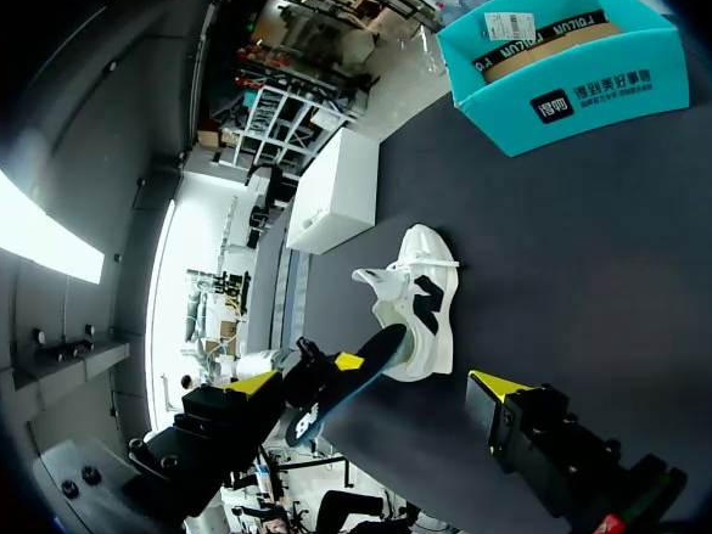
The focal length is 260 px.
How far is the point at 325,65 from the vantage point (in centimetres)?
345.1

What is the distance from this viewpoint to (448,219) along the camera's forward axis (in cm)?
47.2

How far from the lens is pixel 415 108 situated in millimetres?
2019

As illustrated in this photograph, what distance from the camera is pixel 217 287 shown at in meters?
1.713

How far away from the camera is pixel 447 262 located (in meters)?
0.412

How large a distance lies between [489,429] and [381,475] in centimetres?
59.0

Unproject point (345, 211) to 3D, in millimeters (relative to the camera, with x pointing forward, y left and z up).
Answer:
(649, 29, 144)

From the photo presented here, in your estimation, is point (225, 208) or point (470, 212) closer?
point (470, 212)

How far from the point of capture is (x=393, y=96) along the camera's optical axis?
242.9 centimetres

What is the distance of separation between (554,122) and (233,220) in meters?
4.568

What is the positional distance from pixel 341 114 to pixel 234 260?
2.790 m

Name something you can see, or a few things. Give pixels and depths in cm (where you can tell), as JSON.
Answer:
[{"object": "shoebox", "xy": [565, 69]}, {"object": "insole", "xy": [349, 377], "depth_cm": 34.9}, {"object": "shoe", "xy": [421, 301], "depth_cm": 39.7}]

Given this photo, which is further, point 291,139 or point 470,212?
point 291,139

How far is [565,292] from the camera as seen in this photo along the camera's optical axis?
0.255 m

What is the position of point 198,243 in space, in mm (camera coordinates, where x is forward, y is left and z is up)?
(4042, 2879, 458)

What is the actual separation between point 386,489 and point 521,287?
1.947 meters

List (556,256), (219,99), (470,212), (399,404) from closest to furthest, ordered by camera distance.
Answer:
(556,256) → (470,212) → (399,404) → (219,99)

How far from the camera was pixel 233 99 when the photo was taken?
2.632m
